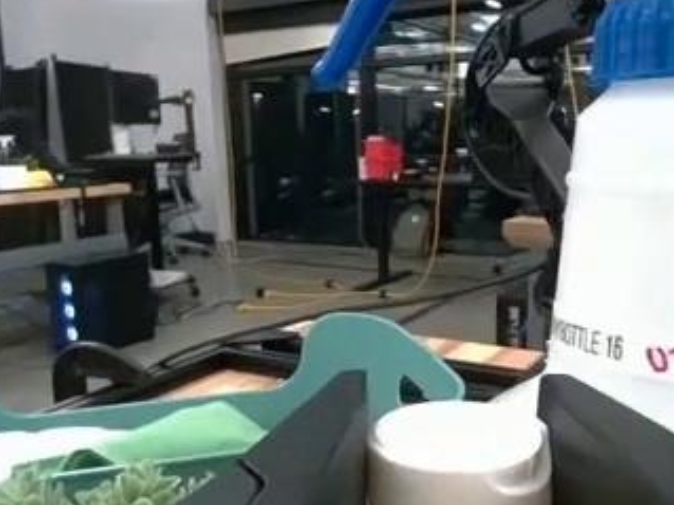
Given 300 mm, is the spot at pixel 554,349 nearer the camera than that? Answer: Yes
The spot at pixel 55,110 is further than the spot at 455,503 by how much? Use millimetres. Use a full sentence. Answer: Taking the spot at 455,503 as the reference, the spot at pixel 55,110 is farther away by 3917 mm.
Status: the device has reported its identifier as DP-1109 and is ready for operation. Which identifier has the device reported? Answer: The device has reported the identifier DP-1109.
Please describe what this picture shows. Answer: The picture shows a robot gripper around a pale, round-topped object, with a white container with a blue cap and a green bin nearby, in a workspace with desks, monitors and dark glass panels behind.
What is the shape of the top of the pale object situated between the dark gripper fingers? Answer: Round and flat.
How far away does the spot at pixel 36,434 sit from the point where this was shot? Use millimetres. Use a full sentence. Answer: The distance from the camera to the spot at pixel 36,434 comes out to 367 mm.
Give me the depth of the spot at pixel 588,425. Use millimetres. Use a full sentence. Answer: The estimated depth of the spot at pixel 588,425 from the camera is 82 mm.
